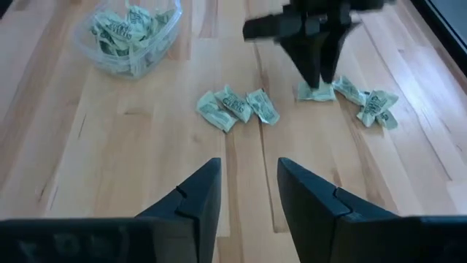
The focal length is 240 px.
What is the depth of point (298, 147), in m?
0.29
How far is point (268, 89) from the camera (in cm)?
32.9
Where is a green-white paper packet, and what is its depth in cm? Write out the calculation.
Position in the image: (234, 102)
Edges: (220, 90), (250, 116)
Size in pixels = sqrt((250 - 220)**2 + (116 - 90)**2) = 40 px
True size ~ 5.3 cm
Distance = focal length * true size / size in pixels = 240 * 5.3 / 40 = 31.8 cm
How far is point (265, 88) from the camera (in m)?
0.33
